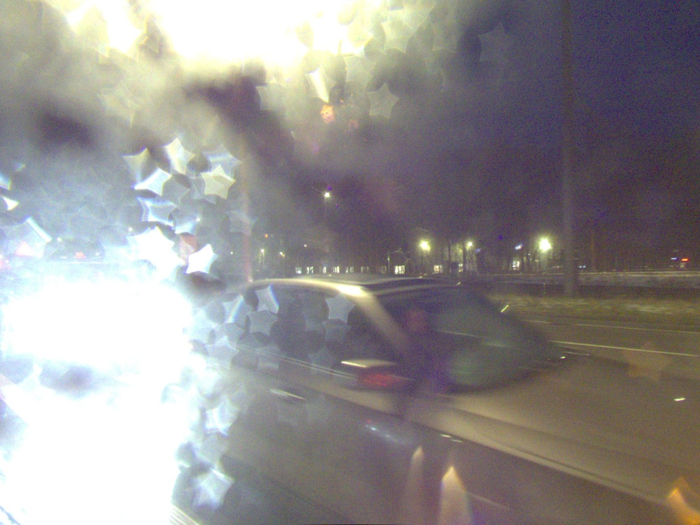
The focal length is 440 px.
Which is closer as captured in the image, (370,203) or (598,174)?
(598,174)

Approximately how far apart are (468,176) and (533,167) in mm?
7462

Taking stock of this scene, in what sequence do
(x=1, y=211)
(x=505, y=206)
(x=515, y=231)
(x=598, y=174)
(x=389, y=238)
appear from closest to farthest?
(x=1, y=211) < (x=598, y=174) < (x=505, y=206) < (x=515, y=231) < (x=389, y=238)

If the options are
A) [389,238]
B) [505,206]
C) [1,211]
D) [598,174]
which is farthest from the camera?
[389,238]

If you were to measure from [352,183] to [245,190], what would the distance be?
178 feet

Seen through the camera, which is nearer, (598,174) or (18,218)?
(18,218)

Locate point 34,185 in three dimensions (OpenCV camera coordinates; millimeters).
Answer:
(-17307, -4074, 24141)

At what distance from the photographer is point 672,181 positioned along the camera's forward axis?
1797 inches

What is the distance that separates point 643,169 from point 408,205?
29966mm

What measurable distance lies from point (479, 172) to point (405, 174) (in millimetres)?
14495

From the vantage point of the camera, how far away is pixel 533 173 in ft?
171

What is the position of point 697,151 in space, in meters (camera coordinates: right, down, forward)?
(35.20, -10.91, 43.72)

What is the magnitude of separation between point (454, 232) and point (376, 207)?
1329cm

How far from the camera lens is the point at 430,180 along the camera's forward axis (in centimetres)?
6005

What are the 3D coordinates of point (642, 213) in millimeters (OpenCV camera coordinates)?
(28259, -4589, 41703)

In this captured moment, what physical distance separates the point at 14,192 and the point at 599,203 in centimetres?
5099

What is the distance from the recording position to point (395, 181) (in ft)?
210

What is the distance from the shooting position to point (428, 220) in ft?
218

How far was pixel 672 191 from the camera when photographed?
45662 mm

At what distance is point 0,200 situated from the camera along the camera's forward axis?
23.3 meters

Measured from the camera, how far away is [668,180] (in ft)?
151

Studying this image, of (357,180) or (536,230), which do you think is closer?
(536,230)

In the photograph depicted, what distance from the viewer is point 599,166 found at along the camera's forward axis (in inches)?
1841
